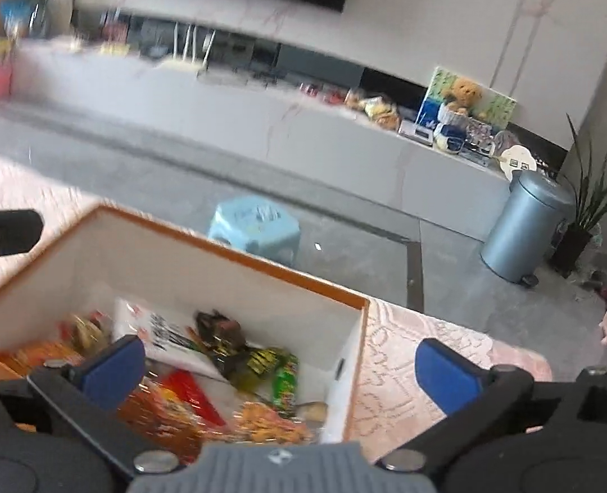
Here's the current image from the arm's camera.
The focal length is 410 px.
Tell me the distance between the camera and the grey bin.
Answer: 4.6 feet.
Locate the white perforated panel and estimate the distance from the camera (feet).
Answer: I can't see the white perforated panel here.
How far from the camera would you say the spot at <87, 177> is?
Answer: 4.5 feet.
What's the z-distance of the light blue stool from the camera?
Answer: 3.7 feet.
